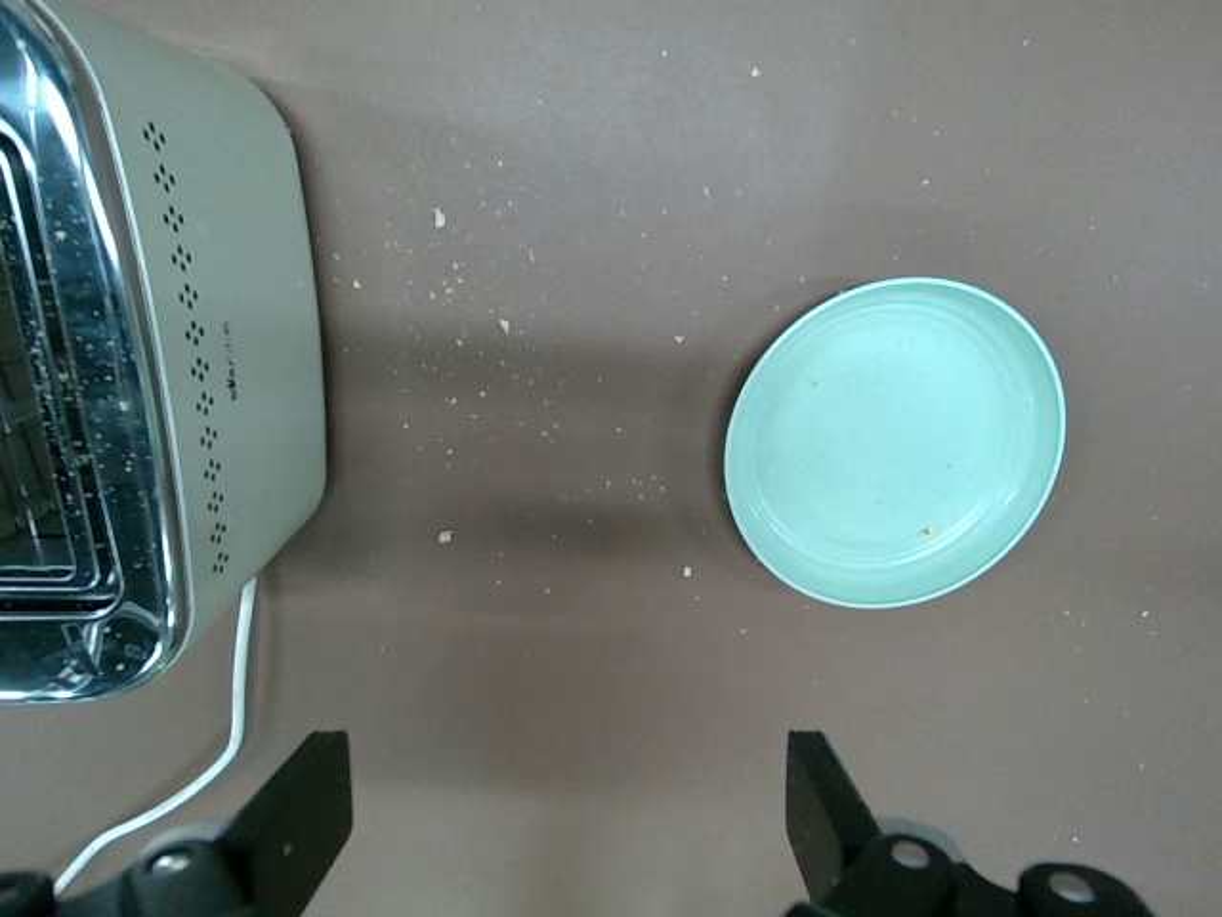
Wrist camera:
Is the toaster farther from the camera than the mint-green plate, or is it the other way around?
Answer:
The mint-green plate
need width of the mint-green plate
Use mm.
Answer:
199 mm
